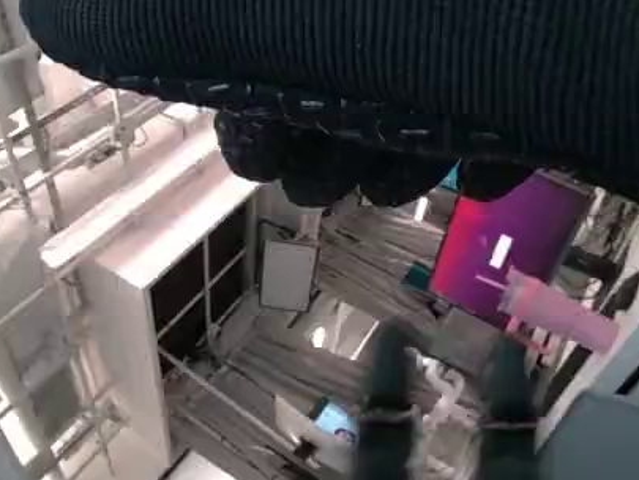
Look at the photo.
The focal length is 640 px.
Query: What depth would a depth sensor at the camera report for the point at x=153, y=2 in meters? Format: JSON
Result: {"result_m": 0.079}
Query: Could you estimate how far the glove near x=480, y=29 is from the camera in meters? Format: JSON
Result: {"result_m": 0.065}
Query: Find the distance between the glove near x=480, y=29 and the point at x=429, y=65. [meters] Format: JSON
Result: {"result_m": 0.006}
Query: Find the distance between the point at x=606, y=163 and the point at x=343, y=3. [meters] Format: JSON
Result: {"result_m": 0.033}
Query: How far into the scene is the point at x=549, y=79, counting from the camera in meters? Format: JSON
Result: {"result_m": 0.064}
